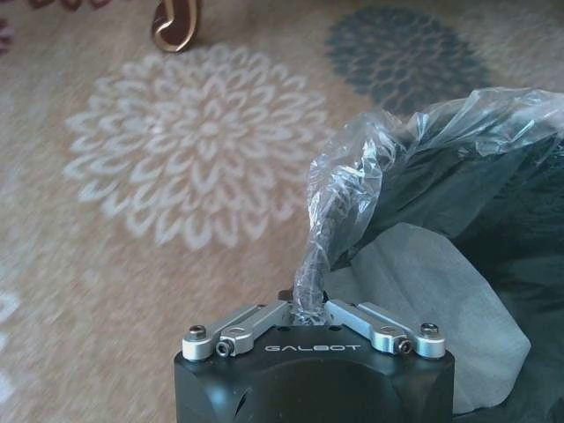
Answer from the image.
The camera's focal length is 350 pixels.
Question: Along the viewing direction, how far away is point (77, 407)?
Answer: ~382 mm

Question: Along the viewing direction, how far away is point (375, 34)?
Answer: ~783 mm

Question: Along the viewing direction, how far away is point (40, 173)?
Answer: ~511 mm

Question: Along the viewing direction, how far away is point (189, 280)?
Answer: ~466 mm

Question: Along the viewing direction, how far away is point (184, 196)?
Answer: ~524 mm

